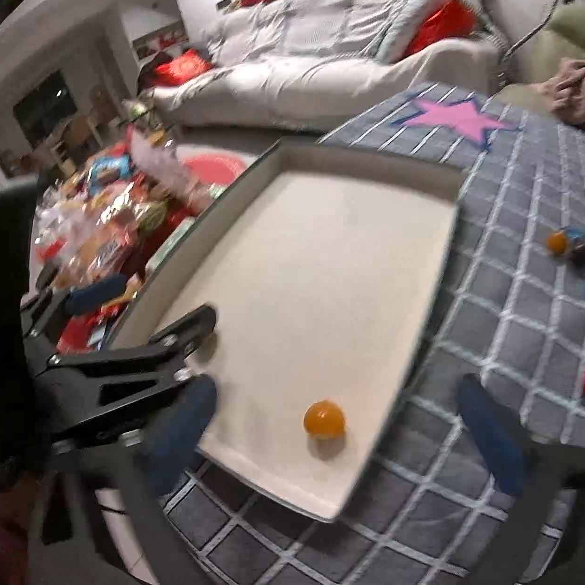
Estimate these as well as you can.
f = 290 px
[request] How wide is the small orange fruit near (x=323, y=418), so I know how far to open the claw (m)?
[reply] 0.023 m
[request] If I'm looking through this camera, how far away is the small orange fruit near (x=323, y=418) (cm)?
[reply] 14.5 cm
